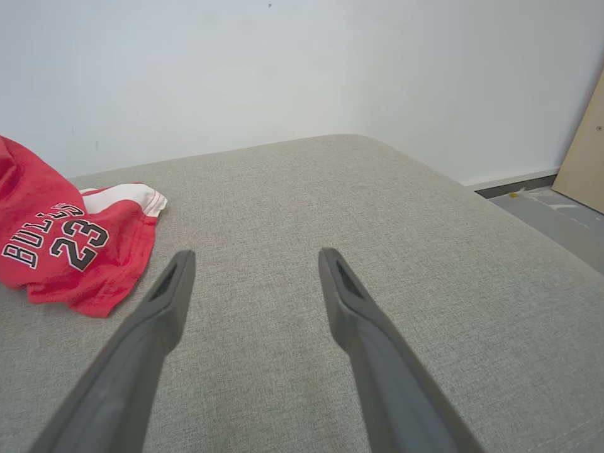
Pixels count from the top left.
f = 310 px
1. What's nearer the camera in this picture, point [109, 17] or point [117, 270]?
point [117, 270]
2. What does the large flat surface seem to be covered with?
Woven fabric
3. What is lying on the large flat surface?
A red jersey
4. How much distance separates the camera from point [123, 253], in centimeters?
23.6
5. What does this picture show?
Two dark gripper fingers reach over a wide grey surface with a red Bulls number 23 jersey on its left side and a plain white wall behind.
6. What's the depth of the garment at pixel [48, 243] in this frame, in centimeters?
20.3
